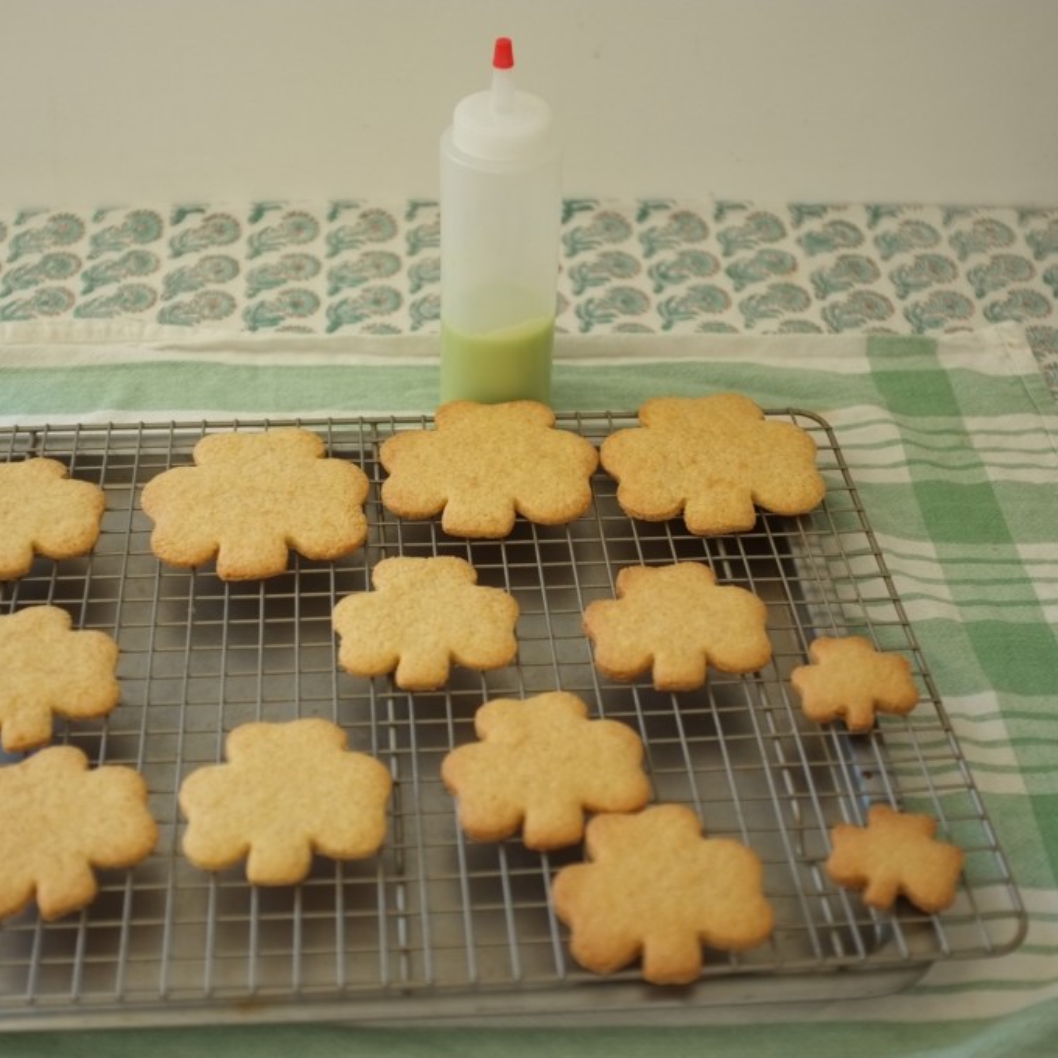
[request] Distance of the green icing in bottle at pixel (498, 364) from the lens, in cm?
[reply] Somewhere near 86.6 centimetres.
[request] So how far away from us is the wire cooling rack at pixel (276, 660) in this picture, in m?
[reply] Roughly 0.780 metres.
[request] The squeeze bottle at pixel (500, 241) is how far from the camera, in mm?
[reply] I'd say 831 millimetres.
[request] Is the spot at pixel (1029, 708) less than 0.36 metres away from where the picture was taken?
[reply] no
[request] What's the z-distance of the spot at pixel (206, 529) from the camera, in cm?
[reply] 80.0 centimetres from the camera.
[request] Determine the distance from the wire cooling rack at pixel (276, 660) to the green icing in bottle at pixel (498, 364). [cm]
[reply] It's about 18.1 centimetres.
